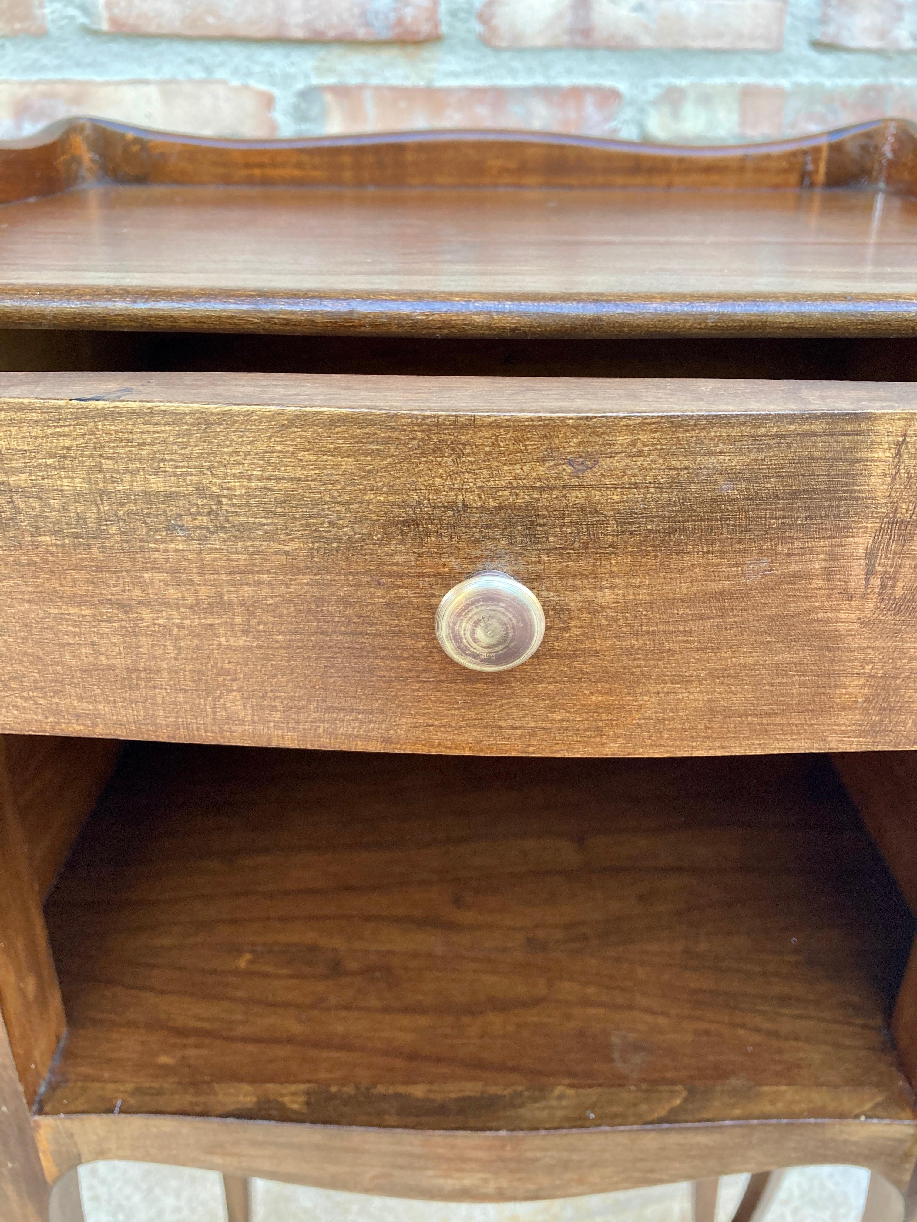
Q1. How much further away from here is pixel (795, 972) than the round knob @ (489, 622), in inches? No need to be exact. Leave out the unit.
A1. 5

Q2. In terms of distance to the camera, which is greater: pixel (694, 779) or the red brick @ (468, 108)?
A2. red brick @ (468, 108)

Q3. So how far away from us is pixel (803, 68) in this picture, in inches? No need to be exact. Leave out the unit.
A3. 28

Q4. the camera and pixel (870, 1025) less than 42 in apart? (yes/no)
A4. yes

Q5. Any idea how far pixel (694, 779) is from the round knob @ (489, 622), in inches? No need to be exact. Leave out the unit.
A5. 11

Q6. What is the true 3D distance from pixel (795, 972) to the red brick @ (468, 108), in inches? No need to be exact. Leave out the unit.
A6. 19

